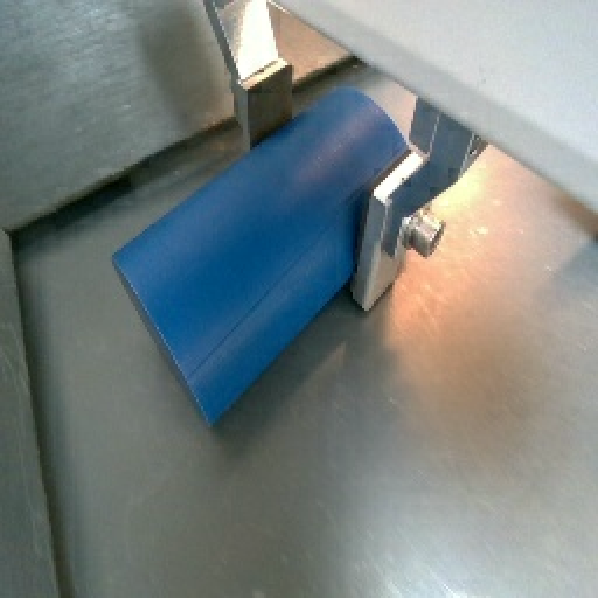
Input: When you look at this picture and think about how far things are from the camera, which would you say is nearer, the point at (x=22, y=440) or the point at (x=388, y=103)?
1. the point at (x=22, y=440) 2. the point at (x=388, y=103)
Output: 1
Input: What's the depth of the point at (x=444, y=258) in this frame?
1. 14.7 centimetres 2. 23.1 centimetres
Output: 1
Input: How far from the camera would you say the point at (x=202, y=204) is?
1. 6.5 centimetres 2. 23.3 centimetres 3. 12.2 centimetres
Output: 3
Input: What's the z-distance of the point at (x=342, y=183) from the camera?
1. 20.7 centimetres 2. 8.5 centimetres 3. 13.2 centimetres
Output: 3
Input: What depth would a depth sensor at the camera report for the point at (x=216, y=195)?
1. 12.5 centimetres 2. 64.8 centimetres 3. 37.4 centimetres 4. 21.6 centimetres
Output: 1
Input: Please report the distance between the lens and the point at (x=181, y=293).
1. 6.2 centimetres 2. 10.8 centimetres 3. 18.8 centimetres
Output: 2
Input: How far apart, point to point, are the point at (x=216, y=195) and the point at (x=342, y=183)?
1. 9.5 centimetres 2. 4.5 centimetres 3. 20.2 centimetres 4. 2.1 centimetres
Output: 2
